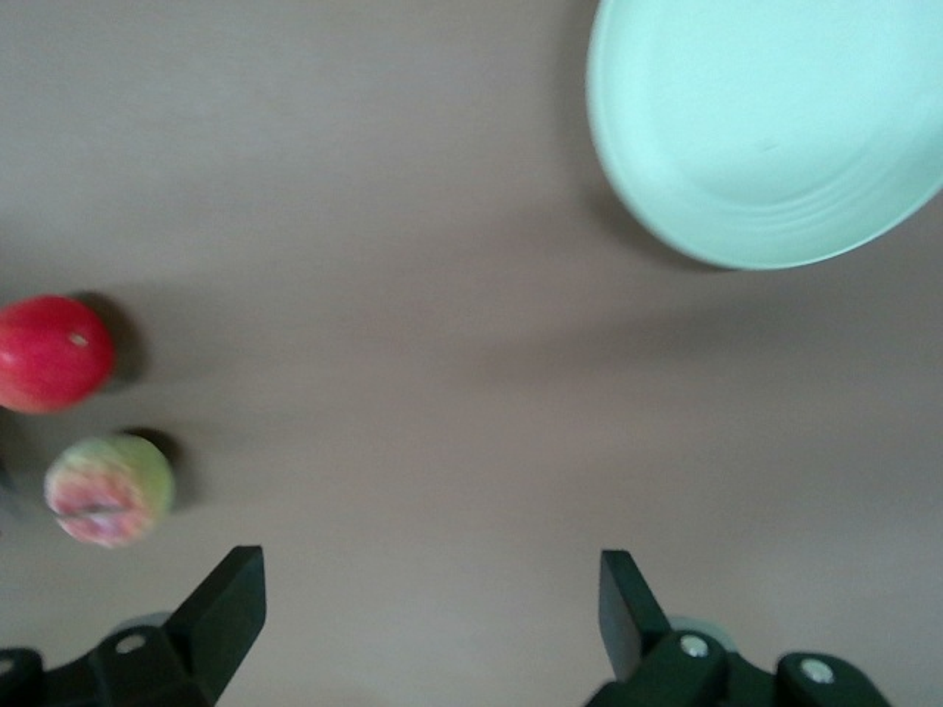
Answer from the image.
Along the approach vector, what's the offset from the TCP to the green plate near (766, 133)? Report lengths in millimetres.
That'd be 196 mm.

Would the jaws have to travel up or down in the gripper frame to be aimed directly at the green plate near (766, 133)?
Move the gripper up.

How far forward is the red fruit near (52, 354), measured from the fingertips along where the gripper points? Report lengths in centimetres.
About 19.4 cm.

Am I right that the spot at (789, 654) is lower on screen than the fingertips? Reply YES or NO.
YES.

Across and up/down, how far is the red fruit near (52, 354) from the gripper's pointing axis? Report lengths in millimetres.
You'd move 250 mm to the left and 39 mm up.

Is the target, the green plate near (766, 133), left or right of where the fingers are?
Right.

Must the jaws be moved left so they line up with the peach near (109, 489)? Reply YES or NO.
YES.

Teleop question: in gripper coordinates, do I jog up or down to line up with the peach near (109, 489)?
In the end effector's frame, pointing straight at the peach near (109, 489) requires the gripper to move down.

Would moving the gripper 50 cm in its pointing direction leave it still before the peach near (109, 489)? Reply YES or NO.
NO.

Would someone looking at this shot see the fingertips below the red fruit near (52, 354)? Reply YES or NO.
YES.

